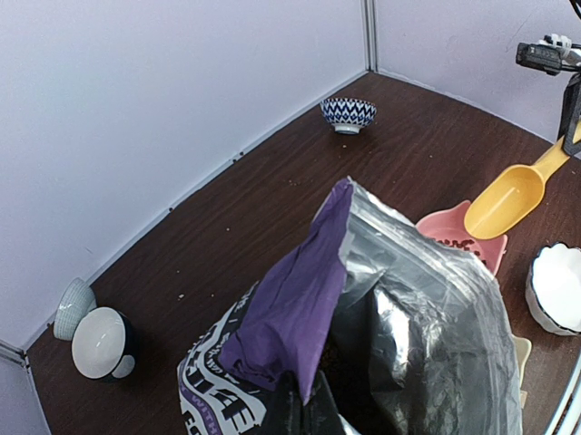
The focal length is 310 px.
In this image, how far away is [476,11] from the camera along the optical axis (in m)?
0.494

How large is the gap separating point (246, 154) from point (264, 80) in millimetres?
169

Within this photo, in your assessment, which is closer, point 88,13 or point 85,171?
point 88,13

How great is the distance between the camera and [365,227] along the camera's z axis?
0.168 meters

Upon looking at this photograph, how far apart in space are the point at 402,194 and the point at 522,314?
0.274 meters

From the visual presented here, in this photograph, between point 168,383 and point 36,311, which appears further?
point 36,311

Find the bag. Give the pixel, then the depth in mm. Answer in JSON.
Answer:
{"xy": [418, 308], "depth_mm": 173}

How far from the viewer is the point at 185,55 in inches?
18.00

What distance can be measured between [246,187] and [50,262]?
1.357 feet

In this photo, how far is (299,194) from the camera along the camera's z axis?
1.755ft

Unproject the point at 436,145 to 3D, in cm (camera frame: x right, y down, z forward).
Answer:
(27.7, -16.4, 55.7)

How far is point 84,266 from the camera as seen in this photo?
1.645 ft

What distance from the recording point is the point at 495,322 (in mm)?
142

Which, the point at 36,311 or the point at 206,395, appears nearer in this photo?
the point at 206,395

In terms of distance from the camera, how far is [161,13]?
0.381m

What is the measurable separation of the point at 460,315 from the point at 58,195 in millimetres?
571

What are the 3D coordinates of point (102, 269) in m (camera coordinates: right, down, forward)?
(-0.384, 0.083, 0.510)

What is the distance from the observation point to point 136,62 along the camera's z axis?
0.403 meters
